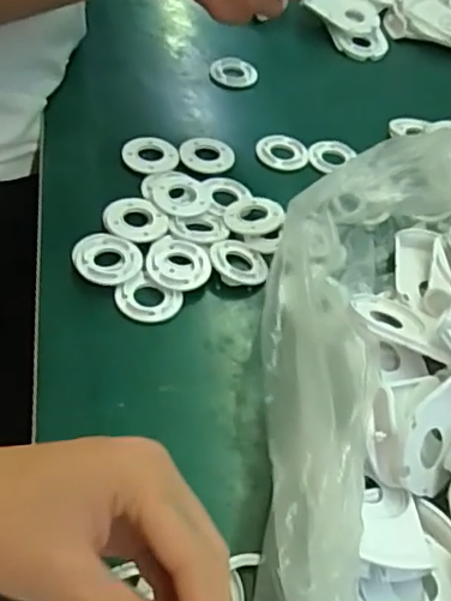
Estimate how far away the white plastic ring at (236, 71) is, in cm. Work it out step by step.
Opposite edges: (208, 73), (258, 73)
Actual span ≈ 4.7 cm
Span in the image = 258 - 208 = 50 px
Focal length ≈ 670 px
Distance = focal length × actual span / span in the image = 670 × 4.7 / 50 = 63.0 cm
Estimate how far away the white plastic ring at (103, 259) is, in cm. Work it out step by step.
Opposite edges: (71, 259), (143, 259)
Actual span ≈ 4.9 cm
Span in the image = 143 - 71 = 72 px
Distance = focal length × actual span / span in the image = 670 × 4.9 / 72 = 45.6 cm
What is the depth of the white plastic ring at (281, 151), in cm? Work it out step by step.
Opposite edges: (255, 145), (309, 161)
Actual span ≈ 4.7 cm
Span in the image = √((309 - 255)² + (161 - 145)²) = 56 px
Distance = focal length × actual span / span in the image = 670 × 4.7 / 56 = 56.2 cm
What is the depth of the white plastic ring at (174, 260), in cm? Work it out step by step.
Opposite edges: (144, 266), (211, 266)
Actual span ≈ 4.7 cm
Span in the image = 211 - 144 = 67 px
Distance = focal length × actual span / span in the image = 670 × 4.7 / 67 = 47.0 cm
